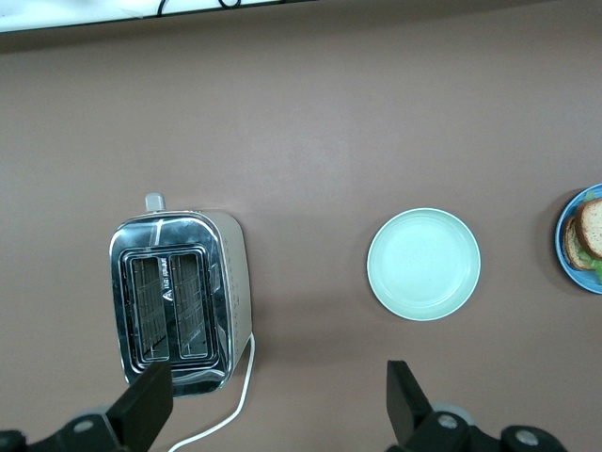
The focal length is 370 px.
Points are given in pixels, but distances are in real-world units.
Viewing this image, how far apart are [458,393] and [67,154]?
83.5 cm

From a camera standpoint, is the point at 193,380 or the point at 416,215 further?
the point at 416,215

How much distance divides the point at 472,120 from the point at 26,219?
822 millimetres

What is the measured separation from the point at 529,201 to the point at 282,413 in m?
0.592

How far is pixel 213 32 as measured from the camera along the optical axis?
636 mm

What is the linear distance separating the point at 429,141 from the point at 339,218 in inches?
8.27

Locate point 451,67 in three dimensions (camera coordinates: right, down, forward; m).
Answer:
(0.258, -0.286, 0.636)

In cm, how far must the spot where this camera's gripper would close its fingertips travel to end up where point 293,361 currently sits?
53.4

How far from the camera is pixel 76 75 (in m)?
0.642

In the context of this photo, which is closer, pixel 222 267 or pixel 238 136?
pixel 222 267

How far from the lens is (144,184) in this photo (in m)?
0.652

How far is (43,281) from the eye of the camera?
26.13 inches

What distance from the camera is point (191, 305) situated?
495 mm

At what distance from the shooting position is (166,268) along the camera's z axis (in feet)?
1.555

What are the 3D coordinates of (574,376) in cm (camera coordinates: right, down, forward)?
(49.8, 26.9, 66.5)

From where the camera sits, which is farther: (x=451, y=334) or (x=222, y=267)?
(x=451, y=334)

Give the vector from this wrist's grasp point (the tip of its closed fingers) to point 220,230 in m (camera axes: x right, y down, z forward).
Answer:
(-0.103, -0.062, 0.330)

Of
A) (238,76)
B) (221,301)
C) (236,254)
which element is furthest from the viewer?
(238,76)

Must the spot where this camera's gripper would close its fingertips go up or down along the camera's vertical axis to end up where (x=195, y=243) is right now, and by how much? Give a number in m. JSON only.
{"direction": "up", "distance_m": 0.045}

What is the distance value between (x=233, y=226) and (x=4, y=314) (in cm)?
47.3

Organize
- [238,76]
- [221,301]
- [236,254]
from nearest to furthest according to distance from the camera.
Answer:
[221,301], [236,254], [238,76]

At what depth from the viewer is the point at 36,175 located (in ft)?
2.143

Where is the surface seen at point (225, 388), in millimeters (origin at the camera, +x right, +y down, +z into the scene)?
(-146, 293, 672)

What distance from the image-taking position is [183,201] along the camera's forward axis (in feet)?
2.144

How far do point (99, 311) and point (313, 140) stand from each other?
1.638 ft

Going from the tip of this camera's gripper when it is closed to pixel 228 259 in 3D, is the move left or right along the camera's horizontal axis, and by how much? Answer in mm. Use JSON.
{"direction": "left", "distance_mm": 94}

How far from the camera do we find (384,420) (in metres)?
0.673
